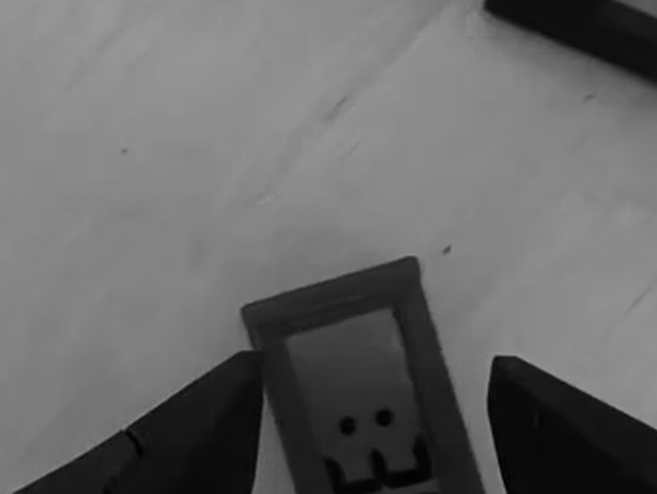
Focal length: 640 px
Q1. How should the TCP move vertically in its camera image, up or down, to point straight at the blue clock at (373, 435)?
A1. Down

